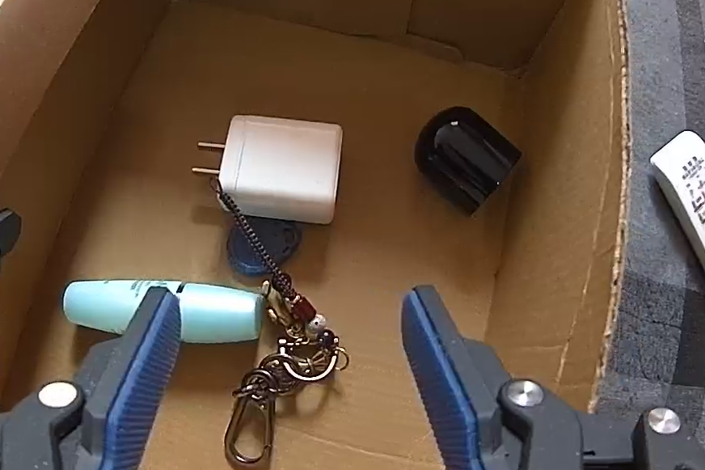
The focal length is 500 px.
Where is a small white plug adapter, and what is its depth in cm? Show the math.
Position in the image: (277, 164)
Edges: (221, 162), (338, 175)
Size in the image = sqrt((338 - 221)**2 + (175 - 162)**2) = 118 px
Actual size ~ 5.0 cm
Distance from the camera = focal length * actual size / size in the image = 500 * 5.0 / 118 = 21.2 cm
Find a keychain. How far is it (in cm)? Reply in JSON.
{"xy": [309, 354], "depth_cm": 20.0}
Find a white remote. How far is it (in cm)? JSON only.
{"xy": [690, 179], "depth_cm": 21.5}
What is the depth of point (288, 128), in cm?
21.7
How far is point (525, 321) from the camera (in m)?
0.16
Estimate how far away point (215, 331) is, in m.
0.19
